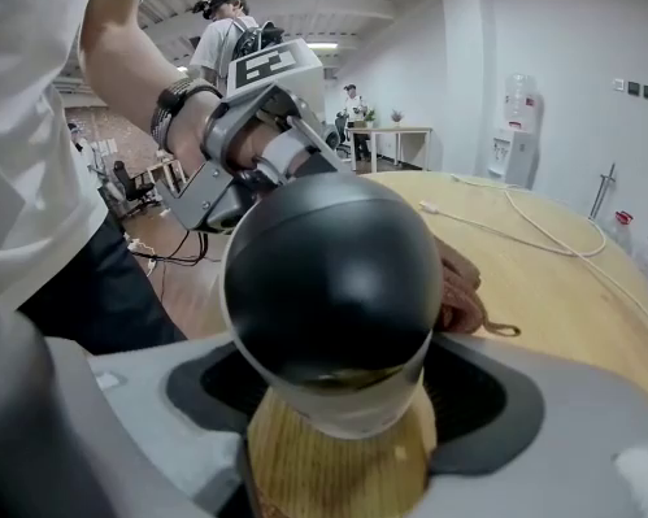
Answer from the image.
Q1. Distance of point x=436, y=225 relative to point x=225, y=140? Answer in centimeters. Reply in plain English.
A1. My estimate is 23.3cm.

Q2. closest to cam between point x=527, y=233 and point x=225, y=140? Reply in plain English.
A2. Should be point x=225, y=140.

Q3. I need to know: is point x=316, y=239 nearer the camera than point x=303, y=121 is?
A3. Yes

Q4. I want to know how far point x=481, y=165 is from the camera. Answer in centimeters. Reply in plain English.
A4. I'd say 138.4cm.

Q5. For this image, determine the depth of point x=417, y=70. Answer in centimeters. Reply in plain English.
A5. The depth is 174.8cm.

Q6. Point x=436, y=225 is less than 53cm from camera, true?
A6. Yes

Q7. Point x=481, y=165 from point x=527, y=233, distance? Answer in centimeters. Reply in plain English.
A7. I get 192.3cm.

